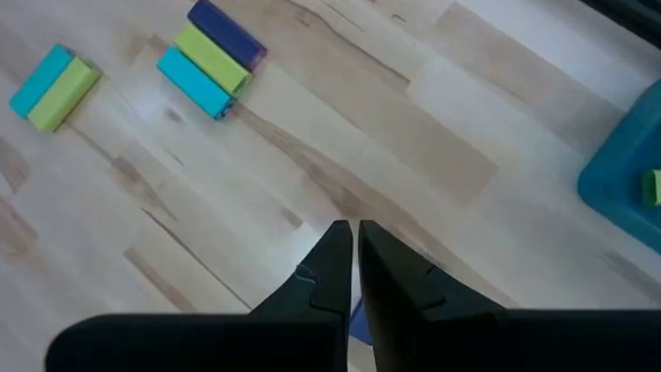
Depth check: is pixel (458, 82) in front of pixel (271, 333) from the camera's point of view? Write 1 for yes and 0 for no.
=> 0
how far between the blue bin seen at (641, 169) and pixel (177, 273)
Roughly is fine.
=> 38 centimeters.
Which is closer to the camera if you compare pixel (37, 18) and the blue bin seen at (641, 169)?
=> The blue bin seen at (641, 169).
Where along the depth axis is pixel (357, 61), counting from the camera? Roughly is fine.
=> 31 centimeters.
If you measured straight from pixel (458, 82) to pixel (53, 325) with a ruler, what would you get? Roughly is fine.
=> 42 centimeters.
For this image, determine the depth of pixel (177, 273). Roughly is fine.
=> 32 centimeters.
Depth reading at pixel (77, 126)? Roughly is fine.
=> 34 centimeters.
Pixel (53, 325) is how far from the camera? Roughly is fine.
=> 34 centimeters.
